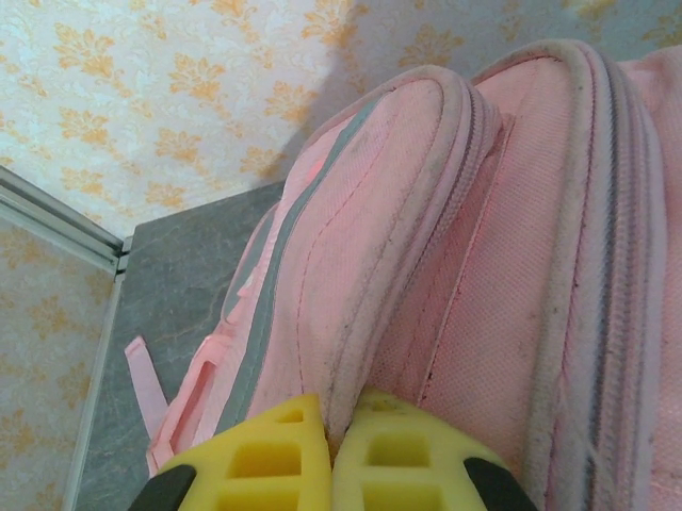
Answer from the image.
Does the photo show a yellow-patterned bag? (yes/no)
No.

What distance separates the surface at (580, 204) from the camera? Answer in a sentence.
The photo places the surface at (580, 204) at a depth of 86 millimetres.

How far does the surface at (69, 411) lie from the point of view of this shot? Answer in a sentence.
Looking through the camera, the surface at (69, 411) is about 517 millimetres away.

